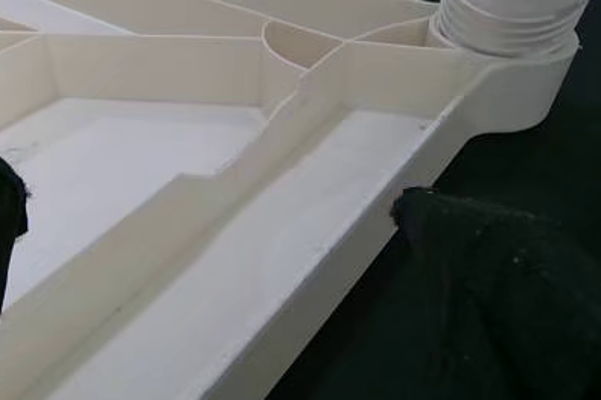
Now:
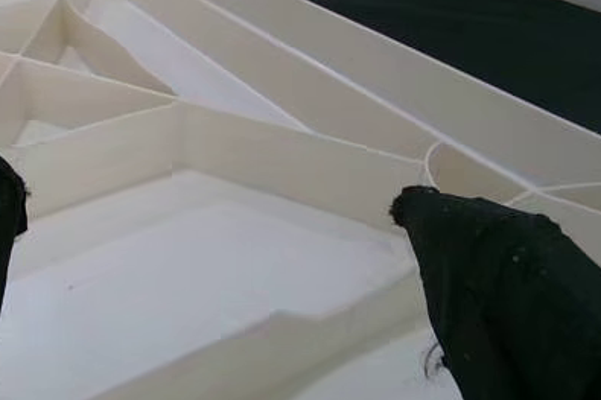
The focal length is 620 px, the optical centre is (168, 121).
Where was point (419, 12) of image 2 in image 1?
out of view
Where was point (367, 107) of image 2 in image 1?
[204, 11]
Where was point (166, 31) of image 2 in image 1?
out of view
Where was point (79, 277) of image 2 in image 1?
out of view
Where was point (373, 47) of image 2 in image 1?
out of view
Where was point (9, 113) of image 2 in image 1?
out of view
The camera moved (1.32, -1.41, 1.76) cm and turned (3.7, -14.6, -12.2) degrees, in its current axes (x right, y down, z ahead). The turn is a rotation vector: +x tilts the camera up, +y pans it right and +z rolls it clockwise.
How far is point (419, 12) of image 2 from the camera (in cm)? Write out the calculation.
In image 1: out of view, so can't triangulate
Depth: about 40.4 cm
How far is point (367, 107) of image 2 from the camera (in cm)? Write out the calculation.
In image 1: (204, 11)
Lens distortion: small
Corrected for the turn = (204, 11) rotated by (-3.7, 14.6, 12.2) degrees = (386, 75)
Shift in y = 75 - 107 = -32 px
Pixels from centre = 75 - 121 = -46 px
Depth = (focal length * move down - pixels from centre * move ahead) / shift = (620 * (-1.41) - (-46) * 1.76) / (-32) = (-874.2 - (-80.96)) / (-32) = -793.24 / (-32) = 24.8 cm
